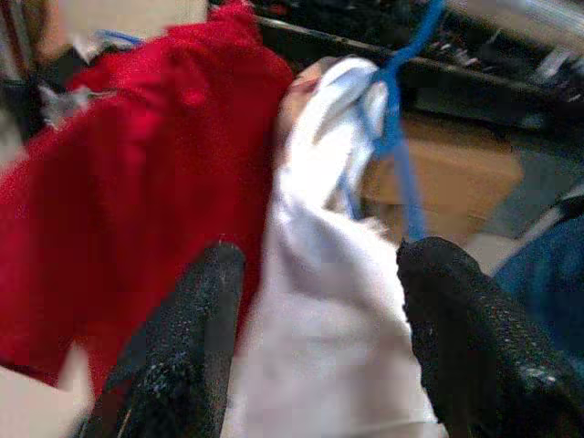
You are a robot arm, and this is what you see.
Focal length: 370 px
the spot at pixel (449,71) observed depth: 843 mm
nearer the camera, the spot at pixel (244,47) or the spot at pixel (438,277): The spot at pixel (438,277)
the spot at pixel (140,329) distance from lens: 66 mm
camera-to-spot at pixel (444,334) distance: 78 mm
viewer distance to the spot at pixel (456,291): 73 mm
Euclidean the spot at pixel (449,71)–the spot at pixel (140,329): 938 mm
